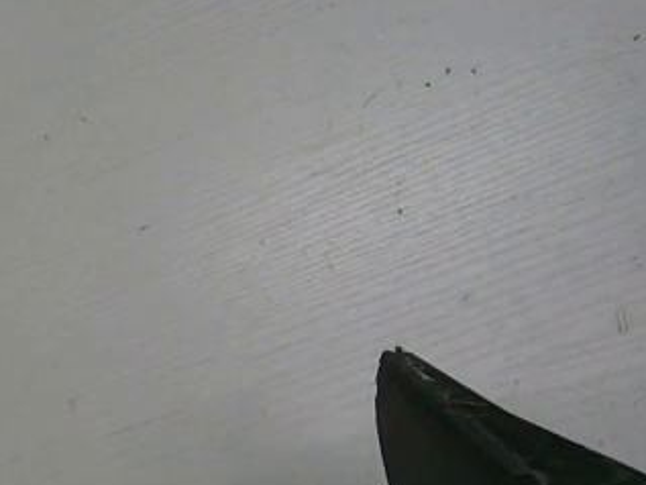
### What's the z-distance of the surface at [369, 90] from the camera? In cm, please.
31.1

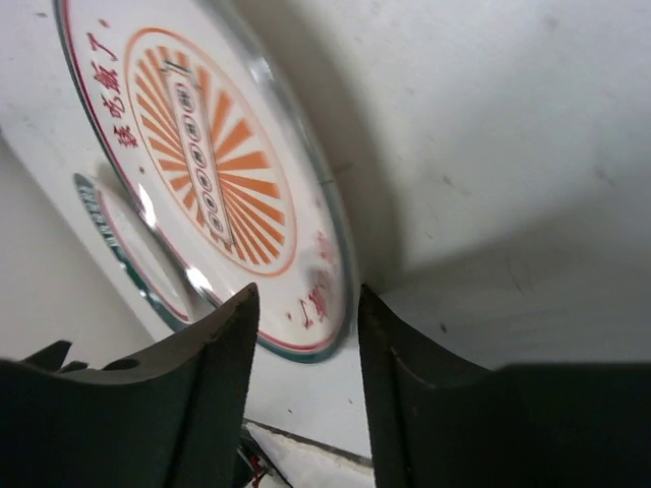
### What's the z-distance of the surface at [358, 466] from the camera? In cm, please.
26.3

